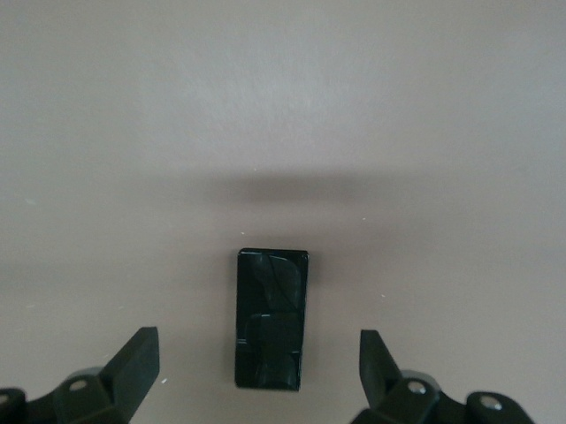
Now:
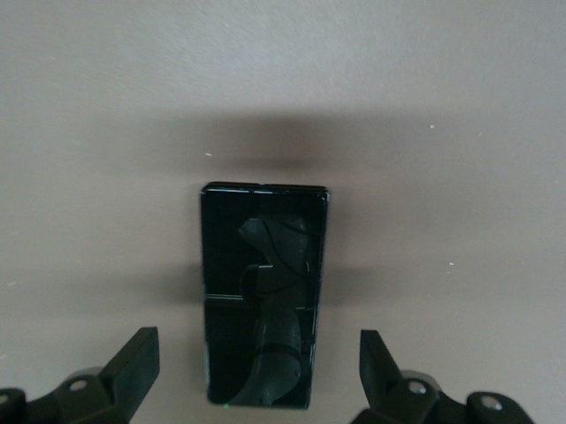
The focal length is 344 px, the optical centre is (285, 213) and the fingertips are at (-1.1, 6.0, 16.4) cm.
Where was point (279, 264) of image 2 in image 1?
[280, 295]
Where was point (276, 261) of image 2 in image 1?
[278, 292]
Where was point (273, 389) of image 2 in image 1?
[277, 375]
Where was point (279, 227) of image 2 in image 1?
[279, 260]
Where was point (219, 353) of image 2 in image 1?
[243, 352]
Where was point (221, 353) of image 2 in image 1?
[244, 352]
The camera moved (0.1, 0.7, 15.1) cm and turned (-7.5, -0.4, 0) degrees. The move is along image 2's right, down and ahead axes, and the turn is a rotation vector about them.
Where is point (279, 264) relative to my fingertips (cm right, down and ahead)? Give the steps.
Match in image 1: (280, 295)
Lens distortion: small
Without the rotation = (280, 295) rotated by (7.5, 0.4, 0) degrees = (282, 249)
Shift in y = 249 - 264 = -15 px
Pixels from centre = 249 - 213 = 36 px
Depth = (focal length * move down - pixels from centre * move ahead) / shift = (344 * 0.7 - 36 * 15.1) / (-15) = (240.8 - 543.6) / (-15) = -302.8 / (-15) = 20.2 cm
Right of the camera = (x - centre x) * depth / focal length = (279 - 285) * 20.2 / 344 = -0.4 cm
Down from the camera = (y - centre y) * depth / focal length = (264 - 213) * 20.2 / 344 = 3.0 cm
From the fingertips = (right, down, depth) - fingertips = (-0.4, 3.0, 20.2) - (-1.1, 6.0, 16.4) = (0.7, -3.0, 3.8) cm
If I closed now, would that point be between the fingertips? no
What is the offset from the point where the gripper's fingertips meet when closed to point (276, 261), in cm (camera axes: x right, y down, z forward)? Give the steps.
Match in image 1: (278, 292)
Lens distortion: small, but there's too little parallax to triangulate reliably
Estimated depth: about 19.7 cm
Right of the camera = (x - centre x) * depth / focal length = (276 - 285) * 19.7 / 344 = -0.5 cm
Down from the camera = (y - centre y) * depth / focal length = (261 - 213) * 19.7 / 344 = 2.7 cm
From the fingertips = (right, down, depth) - fingertips = (-0.5, 2.7, 19.7) - (-1.1, 6.0, 16.4) = (0.6, -3.3, 3.3) cm
If I closed now, would that point be between the fingertips? no
